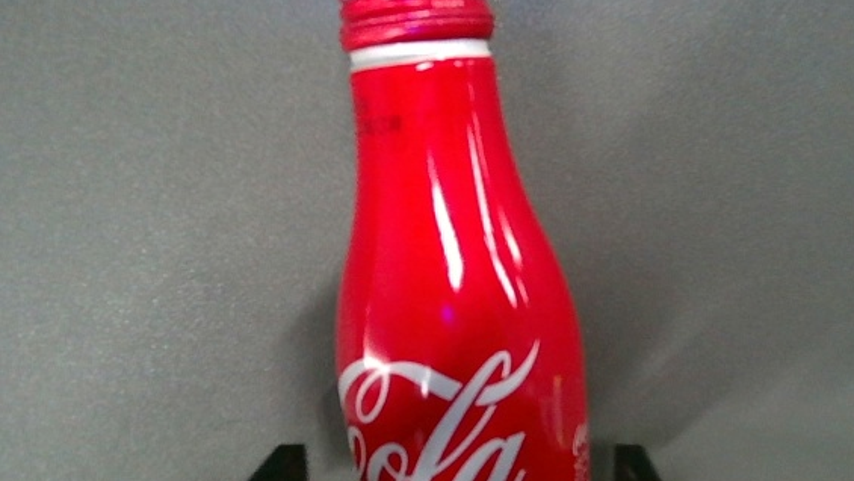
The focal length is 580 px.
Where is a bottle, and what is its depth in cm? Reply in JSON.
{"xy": [461, 365], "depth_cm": 10.3}
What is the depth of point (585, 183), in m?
0.14
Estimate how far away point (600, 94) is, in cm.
13.6
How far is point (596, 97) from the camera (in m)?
0.14
